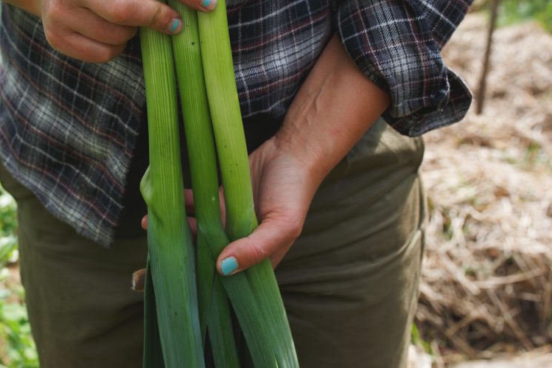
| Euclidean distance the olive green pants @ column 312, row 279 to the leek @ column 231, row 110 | 24.2 cm |
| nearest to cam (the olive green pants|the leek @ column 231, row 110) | The leek |
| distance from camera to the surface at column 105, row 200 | 103.3 cm |
